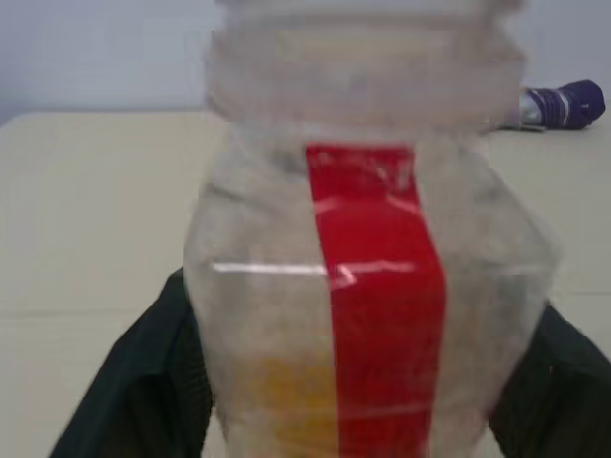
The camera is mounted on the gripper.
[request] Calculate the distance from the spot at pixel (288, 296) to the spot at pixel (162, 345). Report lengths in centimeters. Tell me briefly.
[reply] That's roughly 2.3 centimeters.
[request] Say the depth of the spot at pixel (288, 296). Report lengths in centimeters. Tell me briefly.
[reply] It's 6.9 centimeters away.
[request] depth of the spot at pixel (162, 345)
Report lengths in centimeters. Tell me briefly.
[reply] 6.2 centimeters from the camera.
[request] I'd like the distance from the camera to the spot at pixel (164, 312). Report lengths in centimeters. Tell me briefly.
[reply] The camera is 6.8 centimeters from the spot at pixel (164, 312).
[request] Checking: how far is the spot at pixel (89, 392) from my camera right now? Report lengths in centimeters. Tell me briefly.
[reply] I'd estimate 5.8 centimeters.
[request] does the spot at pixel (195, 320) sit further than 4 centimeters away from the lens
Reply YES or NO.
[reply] YES
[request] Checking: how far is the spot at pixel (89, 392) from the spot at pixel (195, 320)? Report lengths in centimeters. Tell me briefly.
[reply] Approximately 2.0 centimeters.
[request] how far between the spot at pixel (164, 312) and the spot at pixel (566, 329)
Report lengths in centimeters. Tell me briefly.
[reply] It's about 7.4 centimeters.
